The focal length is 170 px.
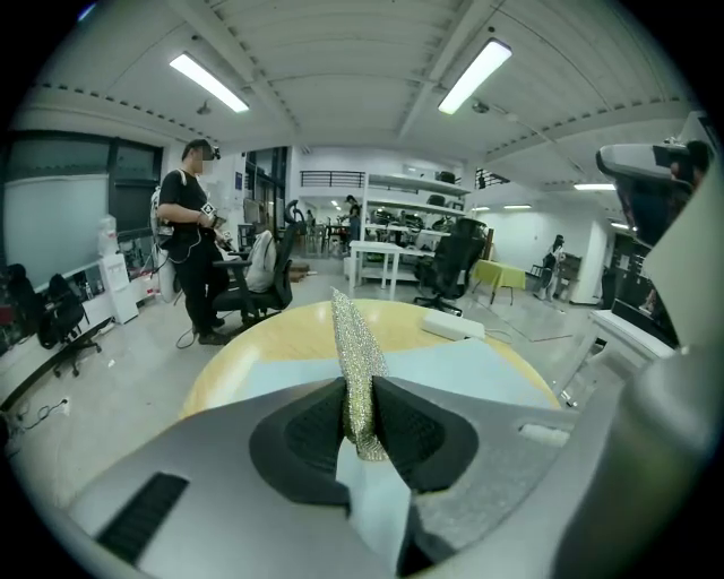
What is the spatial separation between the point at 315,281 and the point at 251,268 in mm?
2053

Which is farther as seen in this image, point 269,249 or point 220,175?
point 220,175

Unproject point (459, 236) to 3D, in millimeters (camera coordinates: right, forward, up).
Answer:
(1012, 1617, 579)

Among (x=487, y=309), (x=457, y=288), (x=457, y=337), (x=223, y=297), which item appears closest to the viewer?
(x=457, y=337)

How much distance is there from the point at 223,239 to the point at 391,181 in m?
2.856

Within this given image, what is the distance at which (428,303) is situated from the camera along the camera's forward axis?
7.855ft

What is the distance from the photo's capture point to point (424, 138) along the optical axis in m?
2.733

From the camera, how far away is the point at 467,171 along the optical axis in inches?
118.45

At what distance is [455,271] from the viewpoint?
5.893 ft

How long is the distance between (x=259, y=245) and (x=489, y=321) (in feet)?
9.787

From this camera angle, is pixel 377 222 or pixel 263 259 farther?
pixel 377 222

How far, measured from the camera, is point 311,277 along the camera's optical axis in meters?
3.464

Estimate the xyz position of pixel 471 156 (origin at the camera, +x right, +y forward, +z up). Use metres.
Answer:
(2.430, 2.893, 3.053)

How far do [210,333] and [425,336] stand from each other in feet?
6.336

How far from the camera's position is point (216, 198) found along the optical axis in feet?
9.406

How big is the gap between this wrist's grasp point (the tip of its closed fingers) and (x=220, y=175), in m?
5.289

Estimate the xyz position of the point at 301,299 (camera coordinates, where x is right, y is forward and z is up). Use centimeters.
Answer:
(-92.2, 249.9, -10.5)

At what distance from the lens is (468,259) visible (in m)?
1.729

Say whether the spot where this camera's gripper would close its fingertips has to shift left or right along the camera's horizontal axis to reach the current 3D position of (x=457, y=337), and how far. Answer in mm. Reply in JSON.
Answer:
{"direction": "right", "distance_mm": 212}

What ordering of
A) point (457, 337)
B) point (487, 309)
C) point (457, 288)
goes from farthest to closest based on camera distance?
point (487, 309), point (457, 288), point (457, 337)

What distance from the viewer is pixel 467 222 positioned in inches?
60.63

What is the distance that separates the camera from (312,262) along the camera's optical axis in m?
3.816

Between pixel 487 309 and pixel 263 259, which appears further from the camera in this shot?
pixel 487 309

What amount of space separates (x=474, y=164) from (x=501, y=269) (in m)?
2.505

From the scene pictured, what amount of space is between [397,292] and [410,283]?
2.318ft

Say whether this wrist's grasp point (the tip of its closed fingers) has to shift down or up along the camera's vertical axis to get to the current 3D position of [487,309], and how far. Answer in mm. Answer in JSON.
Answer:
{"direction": "down", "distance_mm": 246}

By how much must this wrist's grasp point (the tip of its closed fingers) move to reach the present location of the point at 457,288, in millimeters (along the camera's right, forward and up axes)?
(1096, 1752, 91)
